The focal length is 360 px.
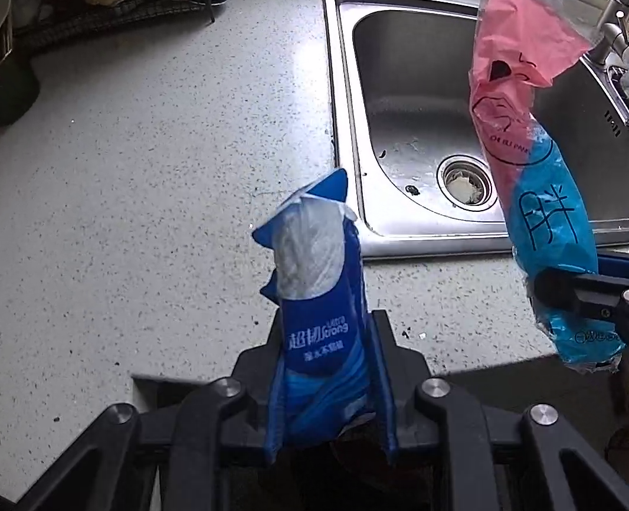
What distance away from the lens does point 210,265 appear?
258 mm

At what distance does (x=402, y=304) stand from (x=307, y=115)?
7.41 inches

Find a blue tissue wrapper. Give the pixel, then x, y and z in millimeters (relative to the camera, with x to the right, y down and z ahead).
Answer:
[318,301], at (1, 12, 97)

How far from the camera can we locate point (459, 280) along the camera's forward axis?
253mm

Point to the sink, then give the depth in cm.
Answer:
[395,77], 52.0 cm

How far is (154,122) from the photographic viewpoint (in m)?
0.313

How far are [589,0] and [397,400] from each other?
79.6cm

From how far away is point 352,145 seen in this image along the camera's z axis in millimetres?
301

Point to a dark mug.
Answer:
[2, 91]

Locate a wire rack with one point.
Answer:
[127, 5]

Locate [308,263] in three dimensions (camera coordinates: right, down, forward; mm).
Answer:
(-2, 2, 99)

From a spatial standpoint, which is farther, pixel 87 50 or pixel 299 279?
pixel 87 50

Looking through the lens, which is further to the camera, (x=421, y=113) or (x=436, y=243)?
(x=421, y=113)

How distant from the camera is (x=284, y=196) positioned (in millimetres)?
281

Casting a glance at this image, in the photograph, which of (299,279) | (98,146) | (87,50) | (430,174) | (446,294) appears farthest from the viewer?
(430,174)

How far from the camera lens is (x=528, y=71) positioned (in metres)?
0.114

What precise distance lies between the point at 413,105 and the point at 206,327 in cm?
50.7

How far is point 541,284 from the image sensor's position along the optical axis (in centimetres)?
12.7

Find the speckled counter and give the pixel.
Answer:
[117, 195]

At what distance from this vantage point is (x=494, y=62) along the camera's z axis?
120mm

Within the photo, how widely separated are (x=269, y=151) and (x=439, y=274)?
0.171 metres

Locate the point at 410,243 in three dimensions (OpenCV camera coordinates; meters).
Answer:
(0.071, -0.008, 0.259)
